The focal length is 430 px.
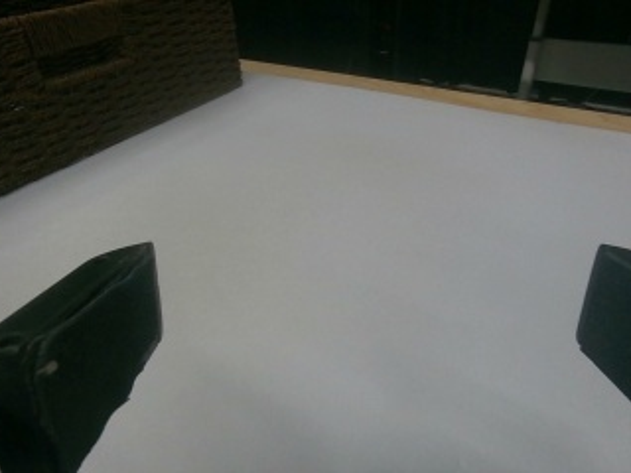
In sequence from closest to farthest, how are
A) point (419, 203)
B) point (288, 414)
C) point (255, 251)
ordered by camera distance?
point (288, 414) < point (255, 251) < point (419, 203)

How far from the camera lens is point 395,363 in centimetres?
20.3

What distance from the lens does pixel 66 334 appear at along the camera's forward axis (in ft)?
0.202

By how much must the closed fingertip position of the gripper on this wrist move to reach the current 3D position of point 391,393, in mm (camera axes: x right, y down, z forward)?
(23, 64, 78)

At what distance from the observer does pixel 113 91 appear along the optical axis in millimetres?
400

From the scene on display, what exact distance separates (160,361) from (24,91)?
0.266m

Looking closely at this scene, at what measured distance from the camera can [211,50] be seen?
477mm

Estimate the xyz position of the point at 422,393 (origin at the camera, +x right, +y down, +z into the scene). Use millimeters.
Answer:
(48, 70, 189)

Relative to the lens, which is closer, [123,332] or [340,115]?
[123,332]

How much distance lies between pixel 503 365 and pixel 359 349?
6.8cm

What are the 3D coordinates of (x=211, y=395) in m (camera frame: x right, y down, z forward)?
(-0.047, 0.073, 0.196)

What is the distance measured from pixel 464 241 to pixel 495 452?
134 millimetres

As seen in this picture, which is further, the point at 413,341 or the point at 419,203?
the point at 419,203

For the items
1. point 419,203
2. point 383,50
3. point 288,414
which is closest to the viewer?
point 288,414

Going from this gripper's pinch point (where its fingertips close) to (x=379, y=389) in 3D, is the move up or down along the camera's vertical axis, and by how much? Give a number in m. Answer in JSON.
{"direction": "down", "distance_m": 0.063}

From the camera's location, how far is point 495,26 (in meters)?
1.606

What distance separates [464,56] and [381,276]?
5.760 feet

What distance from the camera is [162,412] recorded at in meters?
0.191

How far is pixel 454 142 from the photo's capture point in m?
0.380

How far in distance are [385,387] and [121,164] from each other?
310 mm

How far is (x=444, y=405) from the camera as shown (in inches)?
7.25

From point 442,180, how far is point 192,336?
0.217m

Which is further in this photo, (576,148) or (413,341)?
(576,148)

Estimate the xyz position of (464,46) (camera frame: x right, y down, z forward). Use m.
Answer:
(0.601, -0.767, 1.705)

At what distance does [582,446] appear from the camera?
16.6cm

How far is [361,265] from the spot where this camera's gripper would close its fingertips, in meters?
0.148

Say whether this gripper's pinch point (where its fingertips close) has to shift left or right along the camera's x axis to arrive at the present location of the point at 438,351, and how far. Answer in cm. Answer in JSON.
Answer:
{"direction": "right", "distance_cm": 4.9}
